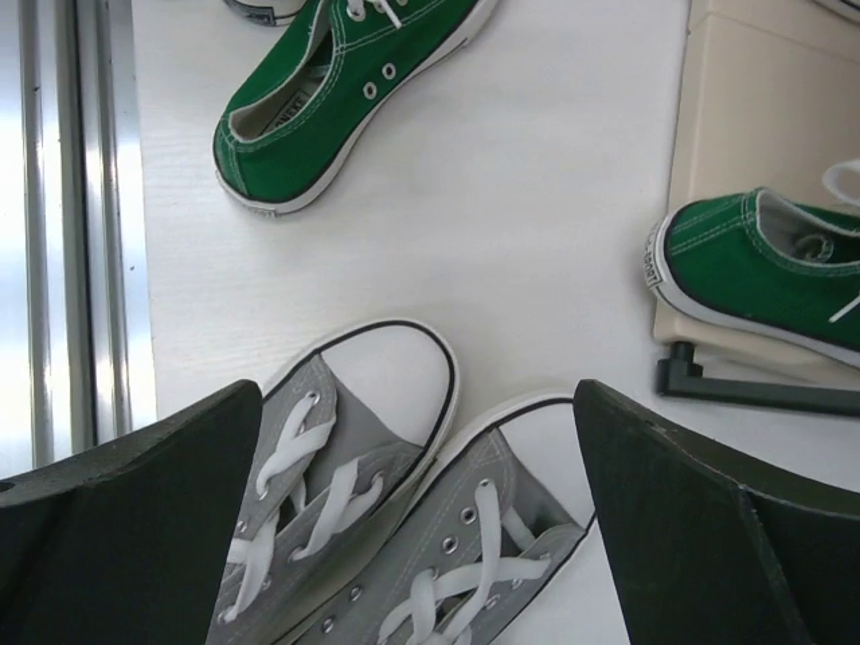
Question: I want a half-size crop that excludes the green shoe seen at (757,262). Which half do I discard, right or left?
Answer: Right

Question: Asked which side of the green shoe seen at (757,262) the white toe cap seen at (395,366) is on, which answer would be the truth, right or left?
Answer: Left

Question: Which side of the photo, top or bottom, should a crop start from so that the grey shoe seen at (359,410) disappears before the green shoe seen at (757,262)?
Answer: Bottom

